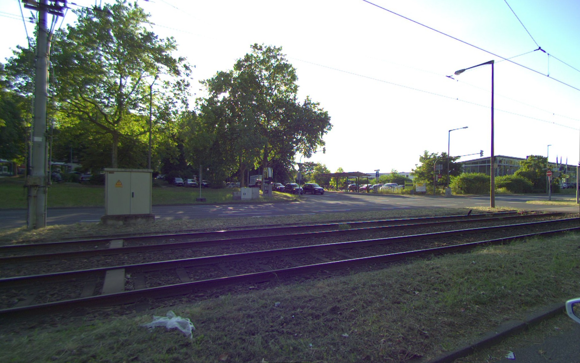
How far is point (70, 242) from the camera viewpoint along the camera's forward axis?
7.53 meters

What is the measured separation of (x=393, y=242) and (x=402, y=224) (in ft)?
11.3

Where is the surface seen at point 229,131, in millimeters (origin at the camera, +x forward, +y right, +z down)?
(38207, -8029, -6430)

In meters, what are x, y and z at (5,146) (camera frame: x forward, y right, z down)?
(39.74, -38.30, -4.77)

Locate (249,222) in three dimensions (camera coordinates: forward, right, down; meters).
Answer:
(11.02, -1.60, 1.37)

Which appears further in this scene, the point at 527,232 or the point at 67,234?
the point at 527,232

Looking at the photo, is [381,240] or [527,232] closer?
[381,240]

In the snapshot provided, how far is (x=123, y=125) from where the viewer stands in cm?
3075

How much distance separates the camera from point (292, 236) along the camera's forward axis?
355 inches

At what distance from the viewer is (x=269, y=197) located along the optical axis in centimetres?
3099

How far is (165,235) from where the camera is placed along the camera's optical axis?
8595 mm

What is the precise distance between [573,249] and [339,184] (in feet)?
187

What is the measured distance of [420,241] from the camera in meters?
8.37

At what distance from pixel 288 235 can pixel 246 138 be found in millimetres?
24549

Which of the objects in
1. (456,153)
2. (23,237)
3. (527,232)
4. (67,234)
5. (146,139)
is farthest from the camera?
(456,153)

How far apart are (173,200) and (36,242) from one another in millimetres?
18725

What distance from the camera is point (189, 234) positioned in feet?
29.3

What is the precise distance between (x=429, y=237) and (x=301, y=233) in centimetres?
388

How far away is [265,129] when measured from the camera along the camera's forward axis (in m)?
41.6

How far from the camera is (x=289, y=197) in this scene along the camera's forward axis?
105 feet

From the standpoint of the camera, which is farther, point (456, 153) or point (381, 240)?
point (456, 153)

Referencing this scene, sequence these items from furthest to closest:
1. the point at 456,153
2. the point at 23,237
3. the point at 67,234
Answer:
1. the point at 456,153
2. the point at 67,234
3. the point at 23,237

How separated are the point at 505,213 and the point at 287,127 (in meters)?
29.5
